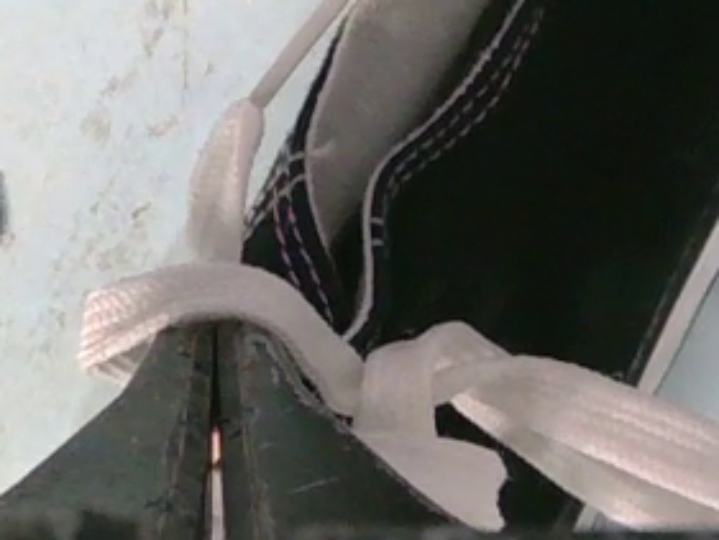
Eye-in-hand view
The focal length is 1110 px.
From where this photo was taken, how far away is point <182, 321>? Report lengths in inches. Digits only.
5.2

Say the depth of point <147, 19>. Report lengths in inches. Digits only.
8.8

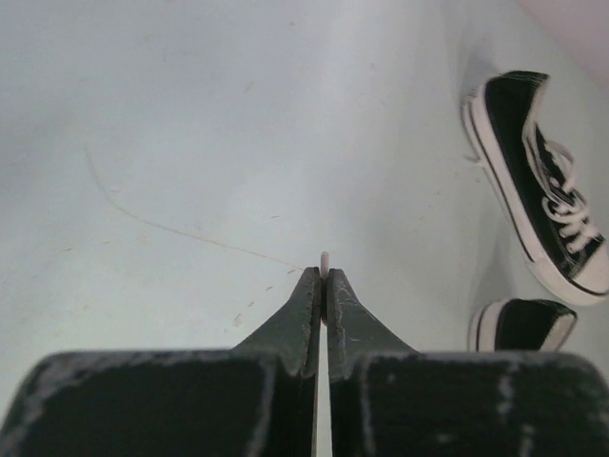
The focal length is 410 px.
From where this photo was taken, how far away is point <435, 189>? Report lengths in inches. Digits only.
13.7

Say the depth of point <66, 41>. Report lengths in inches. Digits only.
9.1

